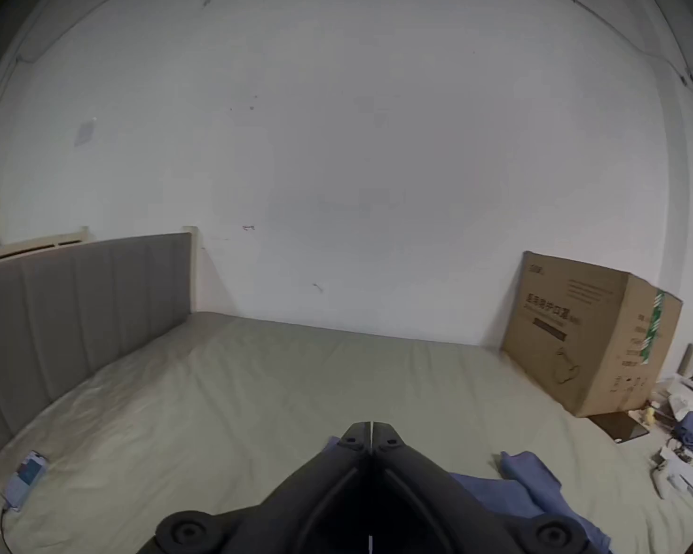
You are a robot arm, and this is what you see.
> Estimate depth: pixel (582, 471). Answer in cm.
Estimated at 33.2 cm.
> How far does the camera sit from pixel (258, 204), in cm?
I'd say 109.4 cm.
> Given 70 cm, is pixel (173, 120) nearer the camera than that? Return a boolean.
False
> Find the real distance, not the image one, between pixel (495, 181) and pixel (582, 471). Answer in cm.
About 114.0 cm, straight-line.
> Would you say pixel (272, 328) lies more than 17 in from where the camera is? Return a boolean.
True
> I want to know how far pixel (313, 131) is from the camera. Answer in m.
1.037 m, roughly.
